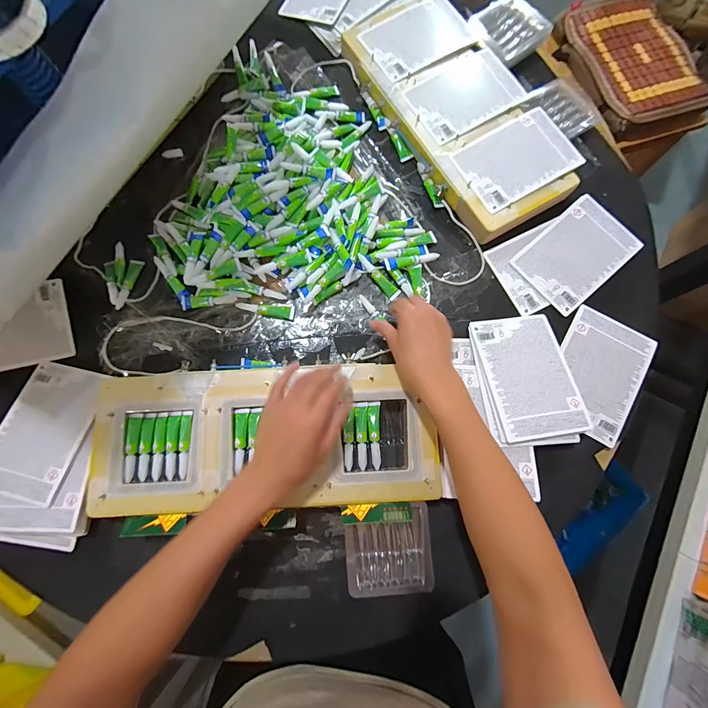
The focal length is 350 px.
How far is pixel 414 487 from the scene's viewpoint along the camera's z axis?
41.8cm

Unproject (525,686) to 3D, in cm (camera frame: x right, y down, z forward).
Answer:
(11.7, 22.6, 23.6)

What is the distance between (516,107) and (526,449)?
510 millimetres

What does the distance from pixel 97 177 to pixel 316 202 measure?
0.263 meters

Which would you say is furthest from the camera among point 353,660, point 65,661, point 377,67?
point 377,67

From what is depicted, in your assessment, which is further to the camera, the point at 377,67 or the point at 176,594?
the point at 377,67

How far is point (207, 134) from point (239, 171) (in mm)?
126

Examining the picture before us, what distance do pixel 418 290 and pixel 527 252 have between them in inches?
7.09

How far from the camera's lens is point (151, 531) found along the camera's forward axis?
16.00 inches

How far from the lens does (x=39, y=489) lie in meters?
0.423

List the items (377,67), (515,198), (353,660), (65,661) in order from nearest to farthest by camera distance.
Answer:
(65,661), (353,660), (515,198), (377,67)

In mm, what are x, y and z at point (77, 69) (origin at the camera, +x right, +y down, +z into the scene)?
(-292, -301, 367)

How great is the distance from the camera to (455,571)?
43.9 centimetres

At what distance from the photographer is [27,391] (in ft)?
1.538

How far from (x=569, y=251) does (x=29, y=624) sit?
1.059 meters

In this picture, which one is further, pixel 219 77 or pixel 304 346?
pixel 219 77

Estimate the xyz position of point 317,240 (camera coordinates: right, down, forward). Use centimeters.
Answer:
(-5.1, -16.1, 49.3)

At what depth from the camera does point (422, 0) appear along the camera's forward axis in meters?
0.580

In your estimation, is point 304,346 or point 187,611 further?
point 304,346

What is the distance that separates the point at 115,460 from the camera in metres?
0.427

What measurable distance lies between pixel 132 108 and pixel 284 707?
66.0cm

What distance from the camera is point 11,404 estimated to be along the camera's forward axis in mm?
463

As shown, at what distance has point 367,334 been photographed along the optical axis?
0.499 meters
